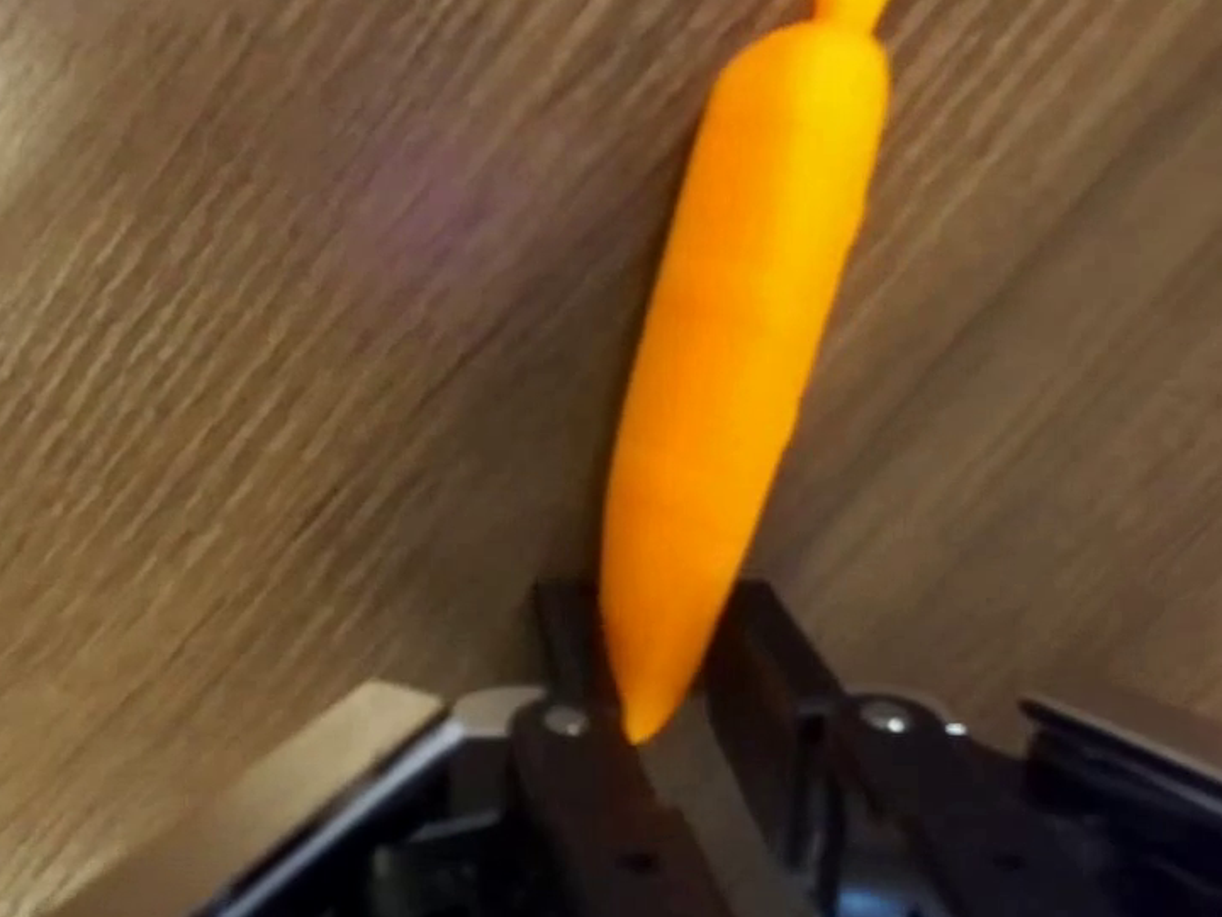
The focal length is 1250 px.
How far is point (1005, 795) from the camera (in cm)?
11.0
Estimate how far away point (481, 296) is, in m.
0.17
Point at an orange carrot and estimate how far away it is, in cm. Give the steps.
Position in the image: (728, 311)
Opposite edges: (649, 299), (820, 348)
Size in the image = sqrt((820 - 649)^2 + (348 - 299)^2) = 178 px
Real size: about 2.2 cm
Distance from the camera = focal length * real size / size in the image = 1250 * 2.2 / 178 = 15.4 cm
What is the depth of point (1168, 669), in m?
0.20
